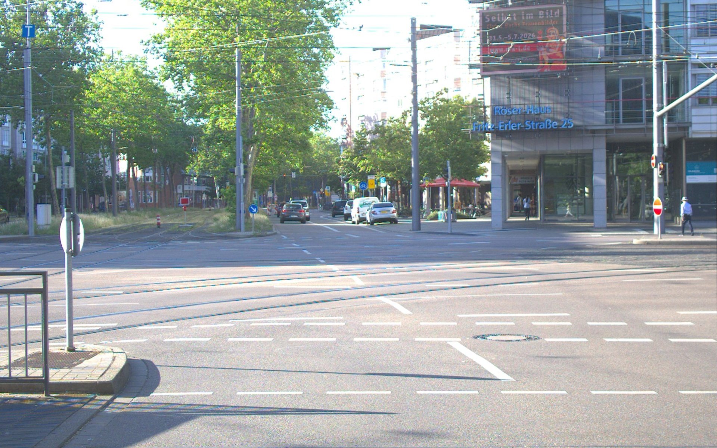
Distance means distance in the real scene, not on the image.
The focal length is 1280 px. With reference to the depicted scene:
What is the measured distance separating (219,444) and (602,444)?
2455mm

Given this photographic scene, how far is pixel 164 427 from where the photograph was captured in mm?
8791

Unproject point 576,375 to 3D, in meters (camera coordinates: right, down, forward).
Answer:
(1.97, 1.39, 11.48)

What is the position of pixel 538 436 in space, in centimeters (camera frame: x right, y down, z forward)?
(121, 142, 846)

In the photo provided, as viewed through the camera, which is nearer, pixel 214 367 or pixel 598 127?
pixel 214 367

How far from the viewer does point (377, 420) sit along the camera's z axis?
29.9 feet

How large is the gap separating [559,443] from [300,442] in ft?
5.46

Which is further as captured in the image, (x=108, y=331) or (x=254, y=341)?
(x=108, y=331)

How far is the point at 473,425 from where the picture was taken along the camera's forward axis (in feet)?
29.1

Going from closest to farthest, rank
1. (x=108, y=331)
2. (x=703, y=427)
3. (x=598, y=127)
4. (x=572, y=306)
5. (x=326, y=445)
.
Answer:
1. (x=326, y=445)
2. (x=703, y=427)
3. (x=108, y=331)
4. (x=572, y=306)
5. (x=598, y=127)

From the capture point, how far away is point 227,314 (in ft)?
59.4

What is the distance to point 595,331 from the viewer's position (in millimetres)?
15211

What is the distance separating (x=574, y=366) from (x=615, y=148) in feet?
170

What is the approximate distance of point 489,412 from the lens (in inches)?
367

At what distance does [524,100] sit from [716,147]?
959cm

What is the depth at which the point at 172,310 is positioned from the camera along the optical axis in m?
18.8

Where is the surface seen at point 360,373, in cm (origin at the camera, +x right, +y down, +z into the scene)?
(4, 139, 1156)

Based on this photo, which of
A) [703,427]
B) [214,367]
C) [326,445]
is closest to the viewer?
[326,445]

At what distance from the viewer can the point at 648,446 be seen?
8.10 m

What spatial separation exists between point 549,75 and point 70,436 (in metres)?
55.7

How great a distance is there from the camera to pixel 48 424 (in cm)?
885

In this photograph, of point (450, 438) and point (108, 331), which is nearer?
point (450, 438)

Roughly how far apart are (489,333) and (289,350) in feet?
9.29
